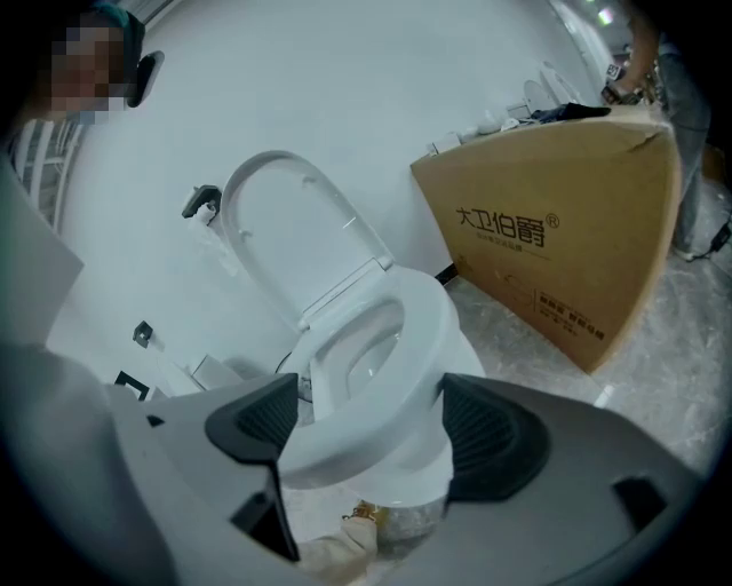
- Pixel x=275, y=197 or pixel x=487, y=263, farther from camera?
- pixel x=487, y=263
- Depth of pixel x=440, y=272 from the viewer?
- approximately 922 mm
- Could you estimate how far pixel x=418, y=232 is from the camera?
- approximately 794 mm
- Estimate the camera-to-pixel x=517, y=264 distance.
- approximately 424 mm
